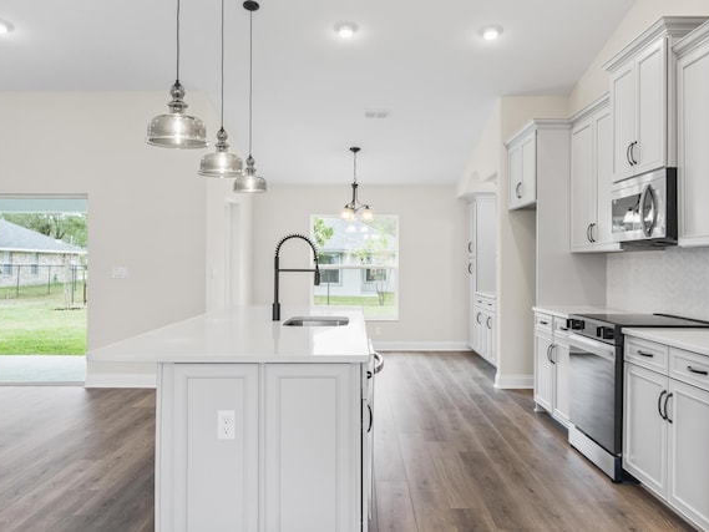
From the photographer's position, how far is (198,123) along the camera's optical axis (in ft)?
8.13

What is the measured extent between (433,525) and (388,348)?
5.21 meters

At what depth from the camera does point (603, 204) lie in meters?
4.00

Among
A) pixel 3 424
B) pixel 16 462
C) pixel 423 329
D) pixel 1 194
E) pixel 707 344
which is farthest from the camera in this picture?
pixel 423 329

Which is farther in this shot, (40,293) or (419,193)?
(419,193)

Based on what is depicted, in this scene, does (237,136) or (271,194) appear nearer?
(237,136)

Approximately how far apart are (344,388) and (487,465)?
155 centimetres

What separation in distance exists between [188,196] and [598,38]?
3800 millimetres

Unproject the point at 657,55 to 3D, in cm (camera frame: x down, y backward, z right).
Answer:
(-115, -303, 166)

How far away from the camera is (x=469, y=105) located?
17.9ft

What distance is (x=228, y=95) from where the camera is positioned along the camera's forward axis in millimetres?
5290

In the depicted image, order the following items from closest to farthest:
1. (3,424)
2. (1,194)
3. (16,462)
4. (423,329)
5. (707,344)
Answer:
(707,344)
(16,462)
(3,424)
(1,194)
(423,329)

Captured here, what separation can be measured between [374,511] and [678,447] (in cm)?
143

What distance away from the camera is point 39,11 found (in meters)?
4.10

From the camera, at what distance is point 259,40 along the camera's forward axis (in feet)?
14.6

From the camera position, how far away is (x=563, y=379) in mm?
3948

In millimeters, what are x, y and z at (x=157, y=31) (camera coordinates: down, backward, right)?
(-1804, -4327, -1515)

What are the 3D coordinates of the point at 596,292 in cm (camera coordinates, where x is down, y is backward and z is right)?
(22, -460, 200)

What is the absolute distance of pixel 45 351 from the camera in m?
5.58

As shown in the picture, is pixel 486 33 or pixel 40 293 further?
pixel 40 293

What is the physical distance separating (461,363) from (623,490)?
3.76 meters

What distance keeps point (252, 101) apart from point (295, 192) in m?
2.52

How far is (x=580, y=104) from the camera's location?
497 centimetres
